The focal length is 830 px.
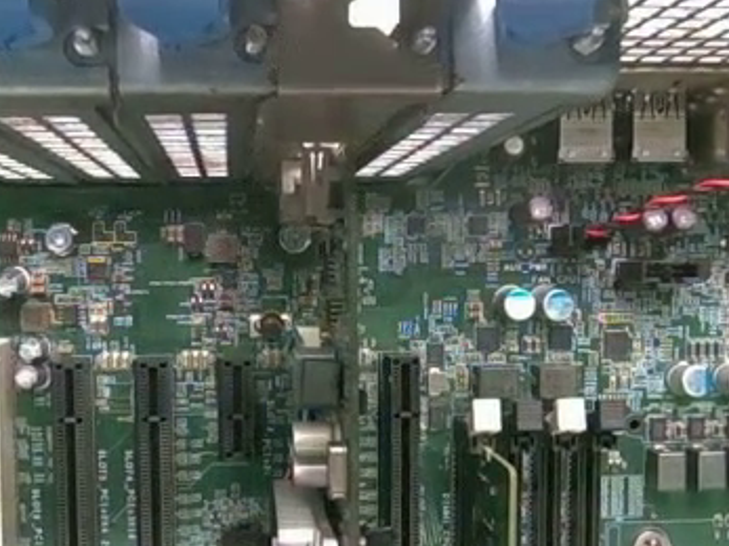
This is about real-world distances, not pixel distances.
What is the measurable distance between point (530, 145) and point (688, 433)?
85mm

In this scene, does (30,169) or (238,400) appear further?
(238,400)

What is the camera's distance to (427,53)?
10.4 cm

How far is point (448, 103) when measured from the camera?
0.370ft

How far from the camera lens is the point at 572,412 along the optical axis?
201 millimetres

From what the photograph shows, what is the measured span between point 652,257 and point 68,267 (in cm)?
14.9

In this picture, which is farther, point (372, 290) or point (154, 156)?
point (372, 290)

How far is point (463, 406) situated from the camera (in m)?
0.215

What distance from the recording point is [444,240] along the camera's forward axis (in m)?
0.215

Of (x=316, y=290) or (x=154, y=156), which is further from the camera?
(x=316, y=290)

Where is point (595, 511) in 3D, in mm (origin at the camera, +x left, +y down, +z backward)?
(-59, 61, -217)

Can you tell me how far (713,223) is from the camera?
0.225 metres

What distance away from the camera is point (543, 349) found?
0.718 ft

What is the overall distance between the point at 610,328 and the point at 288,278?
84mm

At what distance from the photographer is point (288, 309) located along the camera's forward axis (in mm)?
209

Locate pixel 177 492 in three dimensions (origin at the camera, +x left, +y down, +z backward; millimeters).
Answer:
(47, 56, -204)

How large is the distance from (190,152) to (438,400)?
98 millimetres

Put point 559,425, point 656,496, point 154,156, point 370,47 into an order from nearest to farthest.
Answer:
point 370,47, point 154,156, point 559,425, point 656,496

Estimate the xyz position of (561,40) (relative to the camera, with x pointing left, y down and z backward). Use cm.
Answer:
(-2.4, -2.8, -10.4)

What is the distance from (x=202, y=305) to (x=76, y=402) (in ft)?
0.129

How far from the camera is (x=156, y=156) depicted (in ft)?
0.513

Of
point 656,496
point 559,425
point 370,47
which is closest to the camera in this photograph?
point 370,47
